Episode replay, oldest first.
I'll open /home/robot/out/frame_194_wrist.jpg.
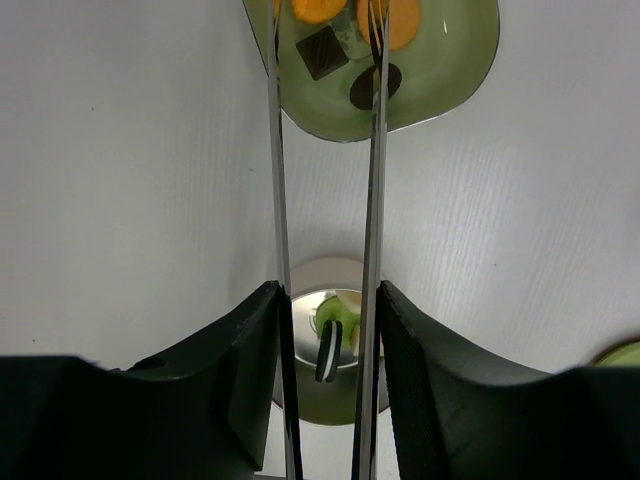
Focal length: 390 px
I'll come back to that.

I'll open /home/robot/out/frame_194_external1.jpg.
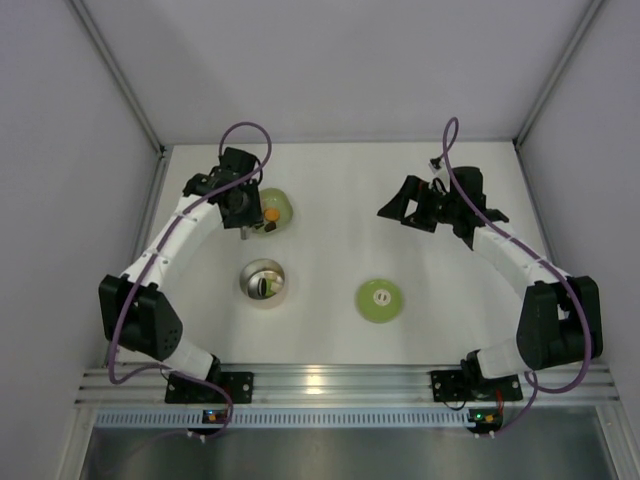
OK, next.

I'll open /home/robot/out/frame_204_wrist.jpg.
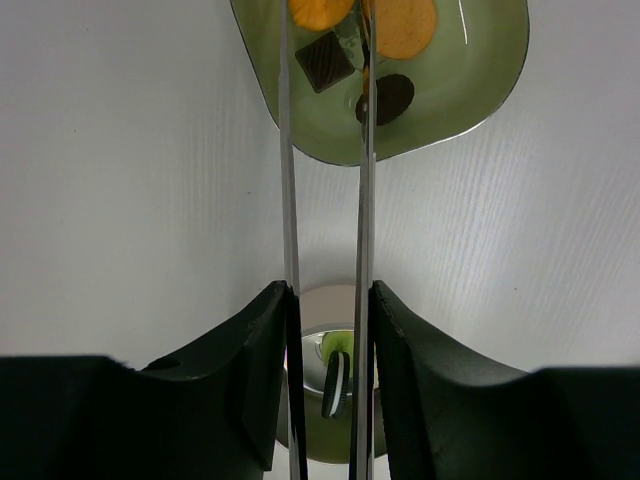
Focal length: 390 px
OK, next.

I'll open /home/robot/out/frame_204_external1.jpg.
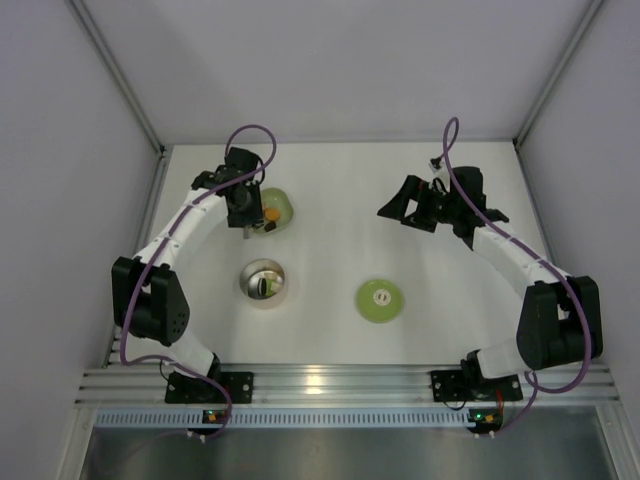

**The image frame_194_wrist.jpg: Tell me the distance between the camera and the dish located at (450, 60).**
approximately 259 millimetres

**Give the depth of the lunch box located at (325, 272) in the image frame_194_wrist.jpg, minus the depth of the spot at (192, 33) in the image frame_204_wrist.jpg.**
63 millimetres

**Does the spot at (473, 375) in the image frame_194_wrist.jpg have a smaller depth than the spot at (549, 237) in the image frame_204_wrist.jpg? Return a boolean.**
true

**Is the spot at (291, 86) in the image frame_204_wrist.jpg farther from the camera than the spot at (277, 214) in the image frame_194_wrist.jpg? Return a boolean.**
false

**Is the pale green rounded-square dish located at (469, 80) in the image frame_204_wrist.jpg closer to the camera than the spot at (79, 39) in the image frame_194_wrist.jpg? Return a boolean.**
true

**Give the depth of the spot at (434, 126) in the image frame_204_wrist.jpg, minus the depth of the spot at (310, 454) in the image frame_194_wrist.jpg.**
-152 millimetres

